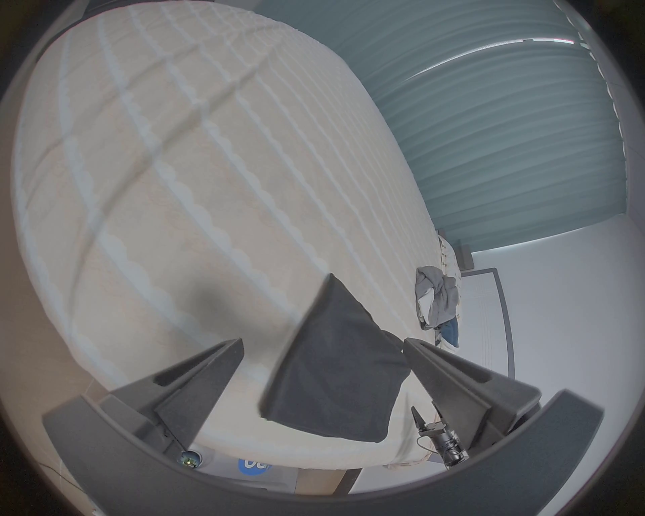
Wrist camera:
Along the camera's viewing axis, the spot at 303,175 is 0.254 m out.
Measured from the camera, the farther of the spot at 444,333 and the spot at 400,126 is the spot at 400,126.
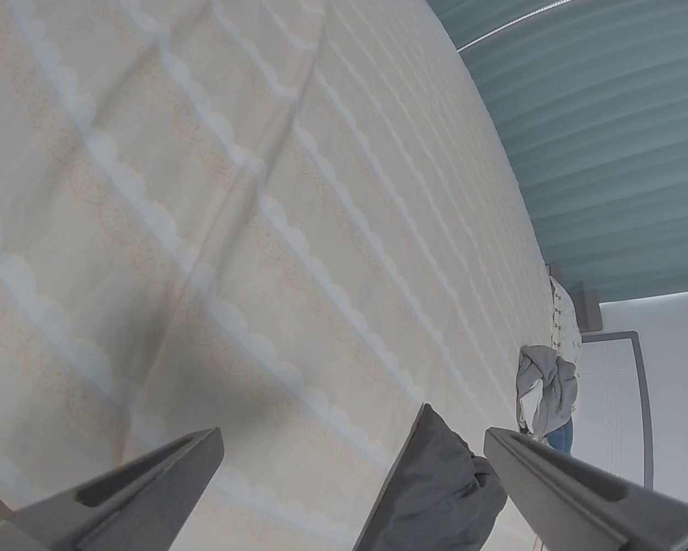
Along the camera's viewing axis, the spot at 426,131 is 0.430 m out.
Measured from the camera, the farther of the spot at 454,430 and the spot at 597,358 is the spot at 597,358.
